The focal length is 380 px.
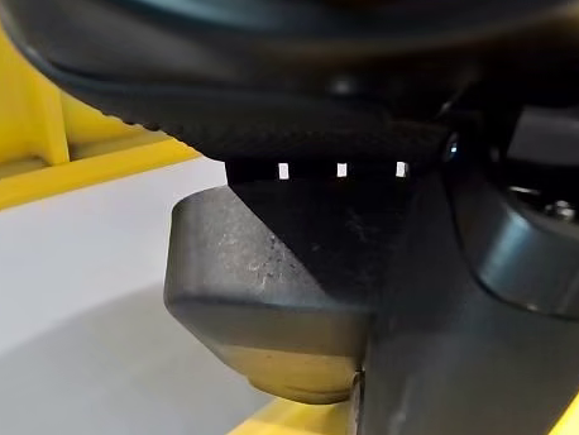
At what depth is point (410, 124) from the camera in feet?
0.202

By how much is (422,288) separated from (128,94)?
0.190 ft

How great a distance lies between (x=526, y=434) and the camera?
0.213 ft

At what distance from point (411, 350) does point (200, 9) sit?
0.205ft

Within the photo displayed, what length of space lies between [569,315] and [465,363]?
0.018 metres

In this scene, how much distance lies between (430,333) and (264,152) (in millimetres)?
50

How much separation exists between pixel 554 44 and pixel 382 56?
0.022m

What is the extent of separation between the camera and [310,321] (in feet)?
0.274

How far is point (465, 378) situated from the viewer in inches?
2.39

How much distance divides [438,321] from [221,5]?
5.6cm

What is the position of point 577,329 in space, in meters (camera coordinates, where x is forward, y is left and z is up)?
(0.052, -0.043, -0.017)

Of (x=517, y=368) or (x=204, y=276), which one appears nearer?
(x=517, y=368)

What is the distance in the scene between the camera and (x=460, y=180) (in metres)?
0.058

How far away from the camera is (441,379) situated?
6.2 centimetres

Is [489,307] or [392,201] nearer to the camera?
[489,307]

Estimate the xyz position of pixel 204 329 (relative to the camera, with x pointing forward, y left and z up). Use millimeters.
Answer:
(94, 20, -27)

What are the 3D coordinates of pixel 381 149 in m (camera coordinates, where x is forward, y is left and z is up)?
(0.075, -0.018, 0.013)

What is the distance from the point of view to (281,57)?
0.178ft

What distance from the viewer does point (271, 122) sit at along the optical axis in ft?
0.214

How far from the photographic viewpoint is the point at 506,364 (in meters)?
0.057

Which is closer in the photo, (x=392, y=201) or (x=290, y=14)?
(x=290, y=14)
